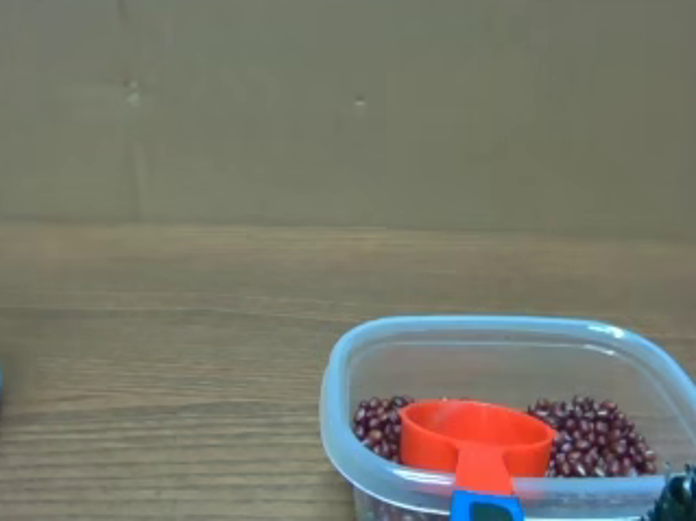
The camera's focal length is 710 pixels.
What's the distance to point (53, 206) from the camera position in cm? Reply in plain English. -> That's 62.9 cm.
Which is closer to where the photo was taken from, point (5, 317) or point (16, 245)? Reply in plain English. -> The closer one is point (5, 317).
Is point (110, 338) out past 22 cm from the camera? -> yes
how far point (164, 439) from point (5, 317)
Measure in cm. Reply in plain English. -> I get 18.2 cm.
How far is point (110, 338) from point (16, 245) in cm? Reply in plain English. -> It comes to 18.3 cm.
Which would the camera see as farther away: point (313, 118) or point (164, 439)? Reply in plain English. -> The farther one is point (313, 118).
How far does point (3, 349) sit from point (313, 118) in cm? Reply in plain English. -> Around 30.2 cm.
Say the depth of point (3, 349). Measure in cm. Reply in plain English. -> Its depth is about 44.4 cm.
